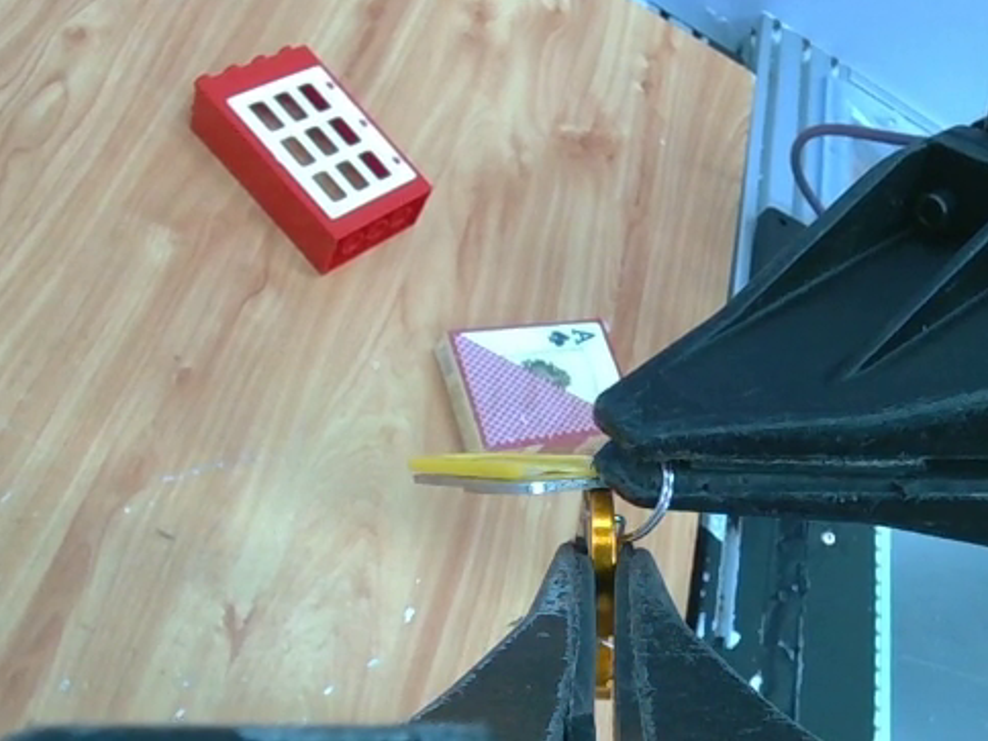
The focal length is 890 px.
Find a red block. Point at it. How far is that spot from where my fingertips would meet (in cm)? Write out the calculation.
Where the fingertips would meet: at (607, 563), depth ~ 14.9 cm
Red block: at (290, 133), depth ~ 41.0 cm
Ahead = object depth - fingertip depth = 41.0 - 14.9 = 26.1 cm
Right of the fingertips ~ -15.0 cm
Down from the fingertips ~ -17.0 cm
Total distance = sqrt(ahead**2 + right**2 + down**2) = sqrt(26.1**2 + (-15.0)**2 + (-17.0)**2) = 34.6 cm
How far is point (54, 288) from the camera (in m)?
0.365
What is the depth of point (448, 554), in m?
0.405
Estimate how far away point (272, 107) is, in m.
0.411
